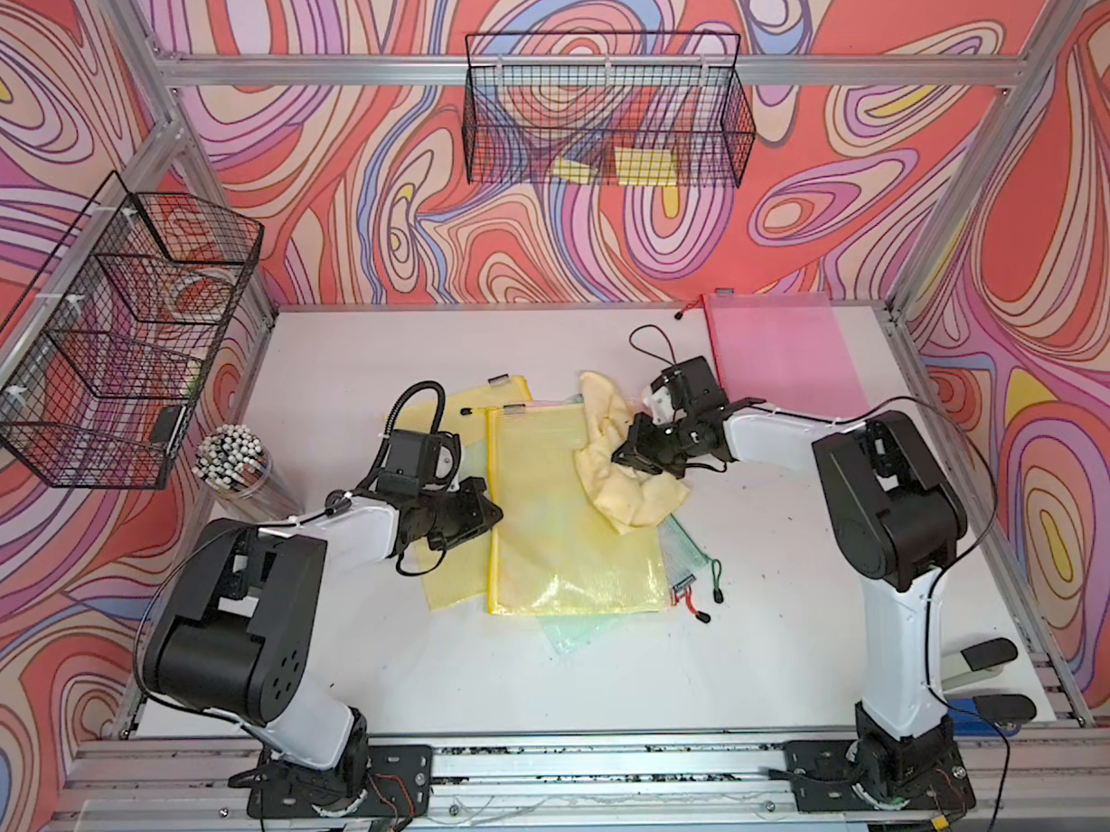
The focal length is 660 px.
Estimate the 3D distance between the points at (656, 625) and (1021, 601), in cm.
53.0
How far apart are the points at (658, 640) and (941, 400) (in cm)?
68.6
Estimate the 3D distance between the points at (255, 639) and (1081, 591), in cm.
96.8
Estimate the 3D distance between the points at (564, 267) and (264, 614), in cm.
85.8
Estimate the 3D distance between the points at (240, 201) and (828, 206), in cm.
97.5
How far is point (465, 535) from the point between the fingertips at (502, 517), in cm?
10.0
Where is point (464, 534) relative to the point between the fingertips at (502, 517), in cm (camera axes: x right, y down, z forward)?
-4.1, 0.1, -9.4
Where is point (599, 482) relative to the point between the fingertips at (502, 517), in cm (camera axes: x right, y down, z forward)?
14.0, -4.2, 3.7
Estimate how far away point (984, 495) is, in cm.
103.4
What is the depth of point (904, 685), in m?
0.623
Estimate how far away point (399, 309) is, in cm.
126.7
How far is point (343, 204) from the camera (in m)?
1.097
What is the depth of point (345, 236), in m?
1.149
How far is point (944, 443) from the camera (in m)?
1.070
